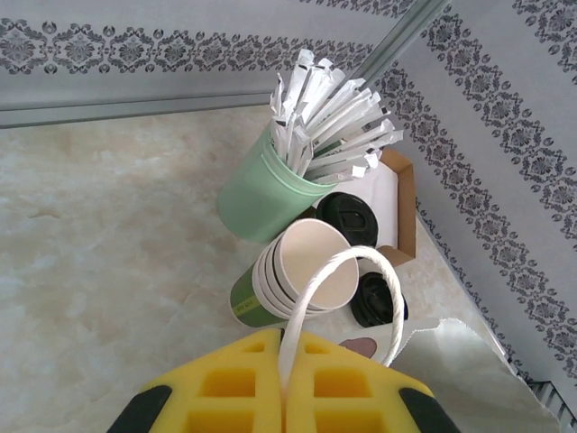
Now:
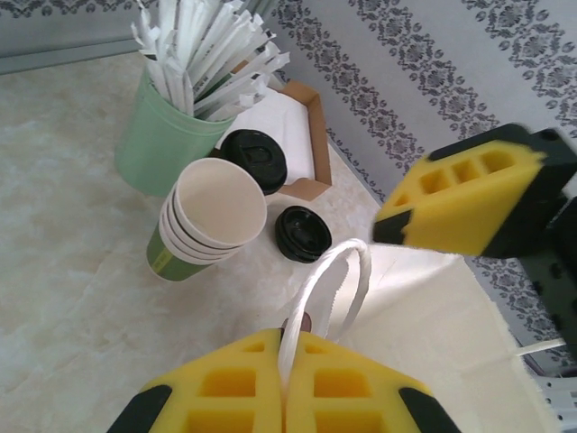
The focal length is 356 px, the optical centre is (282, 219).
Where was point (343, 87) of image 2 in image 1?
[437, 160]
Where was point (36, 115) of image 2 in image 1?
[161, 153]
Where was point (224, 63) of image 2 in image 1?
[337, 131]
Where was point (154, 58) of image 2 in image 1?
[283, 124]
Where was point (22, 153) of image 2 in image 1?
[145, 184]
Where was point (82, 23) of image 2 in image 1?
[212, 78]
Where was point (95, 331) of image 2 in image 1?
[172, 360]
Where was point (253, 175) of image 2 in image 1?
[348, 239]
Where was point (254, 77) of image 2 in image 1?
[369, 151]
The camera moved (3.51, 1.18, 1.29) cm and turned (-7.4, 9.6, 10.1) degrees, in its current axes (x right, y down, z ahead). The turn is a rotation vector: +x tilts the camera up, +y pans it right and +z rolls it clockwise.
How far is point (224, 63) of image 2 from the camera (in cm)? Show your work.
Same point in image 1: (337, 131)
Lens distortion: small
Without the rotation = (337, 131) rotated by (7.4, -9.6, -10.1) degrees = (257, 78)
Disparity in x = 257 - 224 = 33 px
Pixels from centre = 257 - 282 = -25 px
Depth = (focal length × move right - pixels from centre × move ahead) / disparity = (356 × 3.51 - (-25) × 1.29) / 33 = (1249.56 - (-32.25)) / 33 = 1281.81 / 33 = 38.8 cm
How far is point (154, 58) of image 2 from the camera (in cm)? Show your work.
Same point in image 1: (283, 124)
Lens distortion: small
Without the rotation = (283, 124) rotated by (7.4, -9.6, -10.1) degrees = (200, 77)
Disparity in x = 200 - 154 = 46 px
Pixels from centre = 200 - 282 = -82 px
Depth = (focal length × move right - pixels from centre × move ahead) / disparity = (356 × 3.51 - (-82) × 1.29) / 46 = (1249.56 - (-105.78)) / 46 = 1355.34 / 46 = 29.5 cm
